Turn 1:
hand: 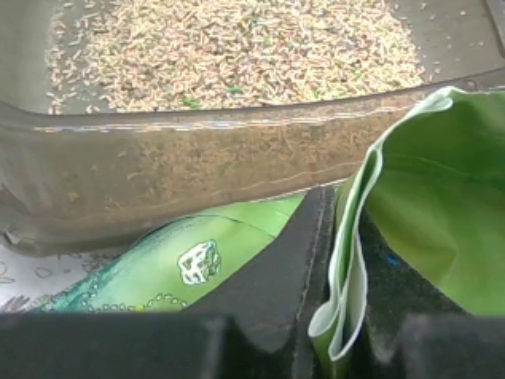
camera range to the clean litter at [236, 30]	394 mm.
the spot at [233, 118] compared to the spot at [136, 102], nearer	The spot at [233, 118].
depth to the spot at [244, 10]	402 mm.
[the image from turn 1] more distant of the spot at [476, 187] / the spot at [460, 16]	The spot at [460, 16].
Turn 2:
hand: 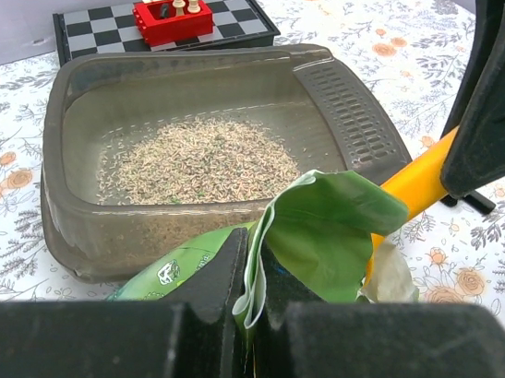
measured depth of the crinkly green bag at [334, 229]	154 mm.
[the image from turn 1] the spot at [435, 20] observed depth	406 mm.
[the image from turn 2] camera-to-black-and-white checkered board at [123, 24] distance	545 mm.
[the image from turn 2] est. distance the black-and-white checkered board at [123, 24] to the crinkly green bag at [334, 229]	525 mm.
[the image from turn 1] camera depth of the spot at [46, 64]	412 mm.
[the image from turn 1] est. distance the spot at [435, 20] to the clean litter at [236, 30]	136 mm.
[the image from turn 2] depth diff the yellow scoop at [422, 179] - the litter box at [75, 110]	-235 mm.
